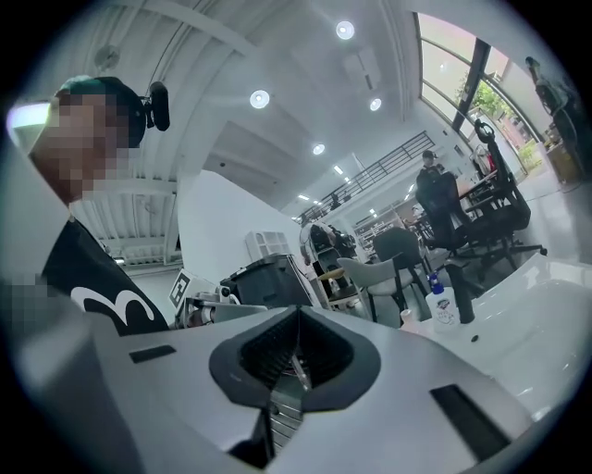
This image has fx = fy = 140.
Query: I'm trying to figure out how much farther back the spot at pixel (342,202) is than the spot at pixel (351,268). Any idea? No need to be exact.
Result: Approx. 5.6 meters
Query: Could you work out the distance between the spot at pixel (342,202) and the spot at pixel (314,325)? No need to be exact.
Result: Approx. 7.1 meters
Query: The spot at pixel (229,186) is how far from the camera? No need to be exact.
Result: Approx. 3.1 meters
Query: I'd like the distance from the camera to the spot at pixel (177,168). No need to be exact.
Result: Approx. 1.4 meters
Query: Find the depth of the spot at pixel (278,262). No need to be exact.
Result: Approx. 1.2 meters
Query: how far is the spot at pixel (177,168) from the spot at pixel (351,268) in real life
No need to be exact.
Result: Approx. 2.3 meters
